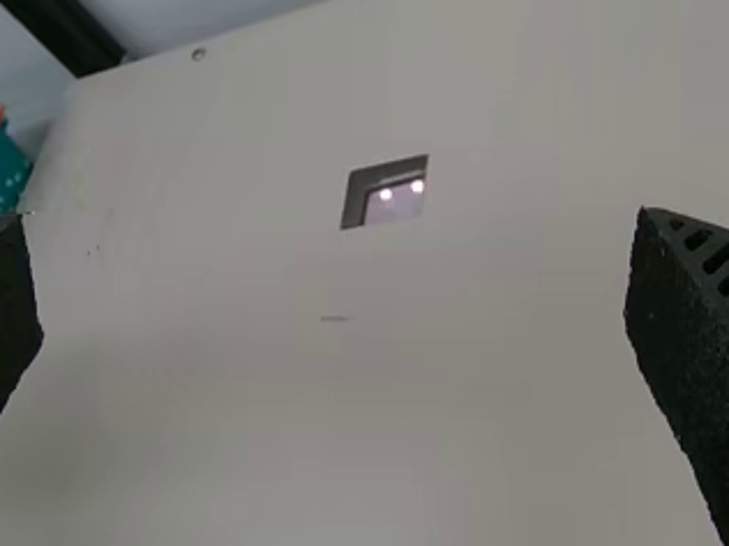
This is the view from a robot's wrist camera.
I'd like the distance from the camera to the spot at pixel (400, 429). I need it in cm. Close to 51.3 cm.
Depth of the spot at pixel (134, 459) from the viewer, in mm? About 601 mm from the camera.
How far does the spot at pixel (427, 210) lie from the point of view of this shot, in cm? Approximately 58.9 cm.
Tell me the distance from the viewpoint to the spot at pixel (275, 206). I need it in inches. Depth: 26.1 in.
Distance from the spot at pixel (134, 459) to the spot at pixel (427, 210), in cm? I'd say 25.2 cm.
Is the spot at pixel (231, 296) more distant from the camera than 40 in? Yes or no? no
